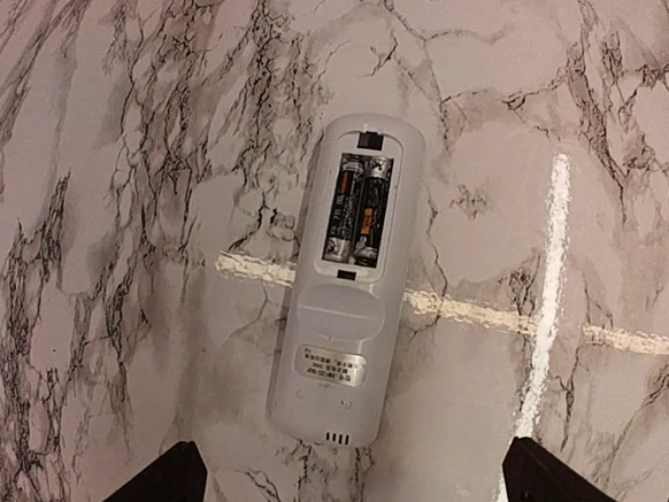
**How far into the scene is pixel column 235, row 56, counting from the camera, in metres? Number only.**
0.199

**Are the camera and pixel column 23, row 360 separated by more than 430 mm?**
no

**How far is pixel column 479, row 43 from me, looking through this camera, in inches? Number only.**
7.0

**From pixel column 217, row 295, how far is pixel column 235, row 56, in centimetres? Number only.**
13.4

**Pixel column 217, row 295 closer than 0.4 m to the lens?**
yes

